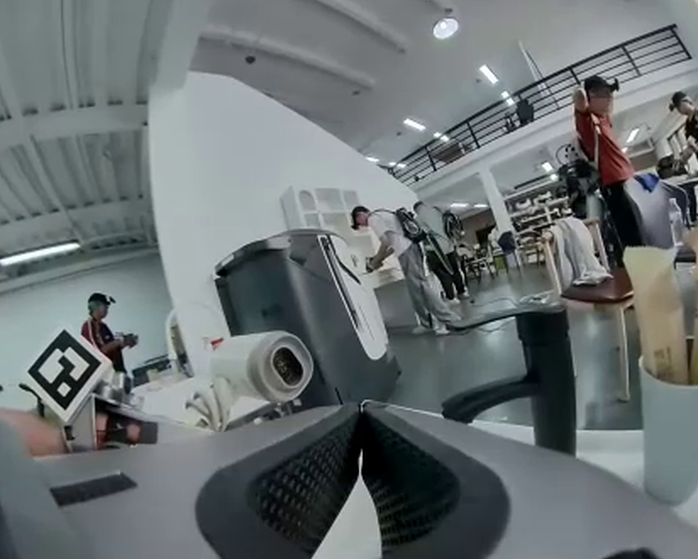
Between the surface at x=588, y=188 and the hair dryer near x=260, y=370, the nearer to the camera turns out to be the hair dryer near x=260, y=370.
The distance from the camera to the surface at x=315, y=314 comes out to 118 cm.
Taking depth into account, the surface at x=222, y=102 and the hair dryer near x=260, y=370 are 330 cm apart.
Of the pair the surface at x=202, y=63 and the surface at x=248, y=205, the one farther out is the surface at x=202, y=63.
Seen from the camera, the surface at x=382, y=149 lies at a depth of 762 cm.
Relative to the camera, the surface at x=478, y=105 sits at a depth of 629 cm.
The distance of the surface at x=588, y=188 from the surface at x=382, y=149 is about 732 cm.
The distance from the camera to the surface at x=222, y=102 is 240 cm.
